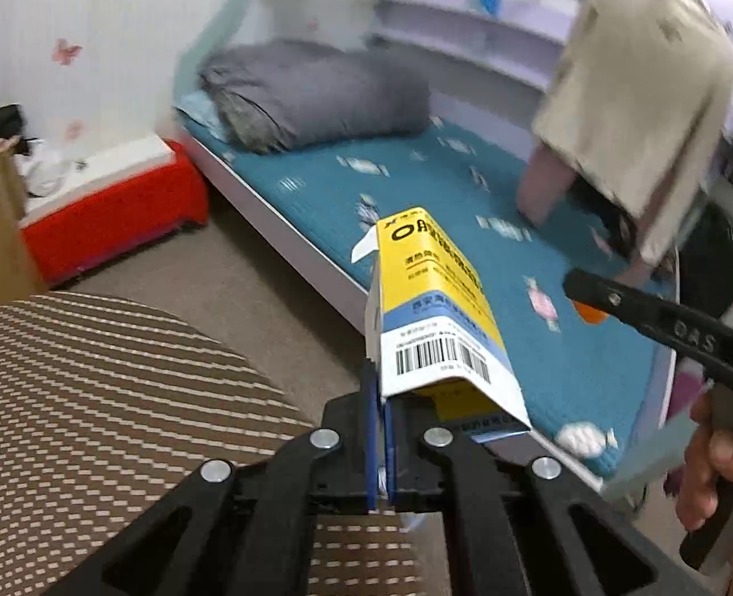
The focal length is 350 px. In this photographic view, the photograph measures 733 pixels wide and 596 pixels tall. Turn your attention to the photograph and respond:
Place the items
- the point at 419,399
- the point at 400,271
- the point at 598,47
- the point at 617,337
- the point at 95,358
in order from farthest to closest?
the point at 617,337 > the point at 598,47 > the point at 95,358 > the point at 400,271 > the point at 419,399

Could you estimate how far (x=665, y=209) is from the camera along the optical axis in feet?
1.795

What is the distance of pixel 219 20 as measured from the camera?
1046mm

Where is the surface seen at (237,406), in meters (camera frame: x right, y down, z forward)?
(-0.088, 0.075, 0.220)

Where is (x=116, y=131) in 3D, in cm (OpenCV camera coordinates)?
(-108.9, -69.9, 108.1)

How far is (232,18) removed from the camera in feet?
3.537

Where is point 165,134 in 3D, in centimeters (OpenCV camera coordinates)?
(-92.8, -73.2, 127.4)

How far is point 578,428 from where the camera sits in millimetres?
518

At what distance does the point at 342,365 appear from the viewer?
3.484 ft

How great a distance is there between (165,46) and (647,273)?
74.81 inches

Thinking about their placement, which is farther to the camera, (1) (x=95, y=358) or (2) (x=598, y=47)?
(2) (x=598, y=47)

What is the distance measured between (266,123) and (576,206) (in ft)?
3.928

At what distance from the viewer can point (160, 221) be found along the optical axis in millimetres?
1196

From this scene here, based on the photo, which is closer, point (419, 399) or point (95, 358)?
point (419, 399)

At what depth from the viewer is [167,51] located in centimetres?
100.7

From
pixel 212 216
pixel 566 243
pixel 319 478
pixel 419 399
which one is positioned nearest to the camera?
pixel 319 478

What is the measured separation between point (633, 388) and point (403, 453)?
2.607 ft

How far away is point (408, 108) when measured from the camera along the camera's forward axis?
4.170 ft

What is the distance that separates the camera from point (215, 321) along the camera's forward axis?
1096 mm

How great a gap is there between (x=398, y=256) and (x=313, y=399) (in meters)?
0.908

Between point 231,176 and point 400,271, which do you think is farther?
point 231,176

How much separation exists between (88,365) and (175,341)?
8.3 cm

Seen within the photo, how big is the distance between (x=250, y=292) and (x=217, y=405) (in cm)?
103.8
